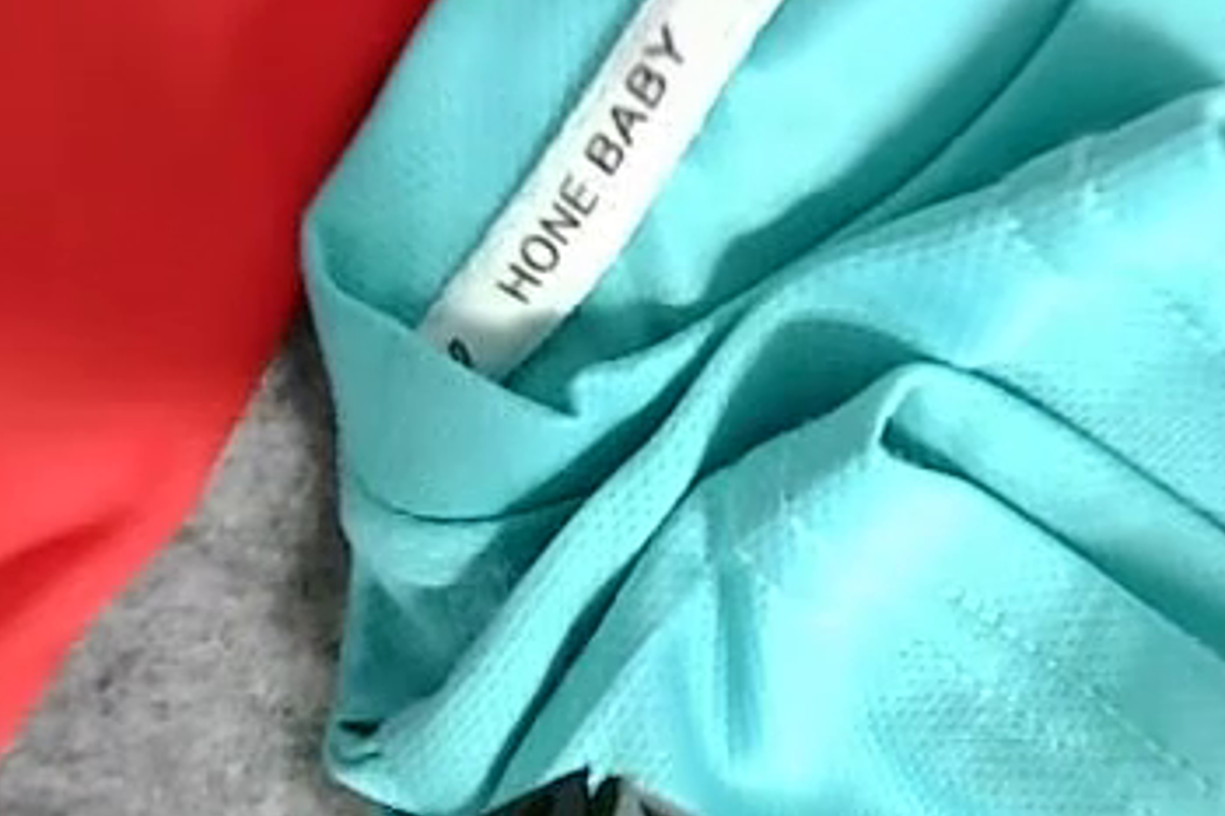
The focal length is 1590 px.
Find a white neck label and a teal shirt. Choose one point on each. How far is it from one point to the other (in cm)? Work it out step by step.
White neck label: pixel (607, 166), depth ≈ 14.4 cm
Teal shirt: pixel (1111, 481), depth ≈ 16.1 cm
Offset in the image plane ≈ 5.8 cm
Depth offset = 16.1 - 14.4 = 1.7 cm
Distance = √(offset in the image plane² + depth offset²) = √(5.8² + 1.7²) = 6.0 cm
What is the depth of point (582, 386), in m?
0.152
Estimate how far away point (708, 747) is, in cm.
16.1
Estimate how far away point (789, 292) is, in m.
0.152
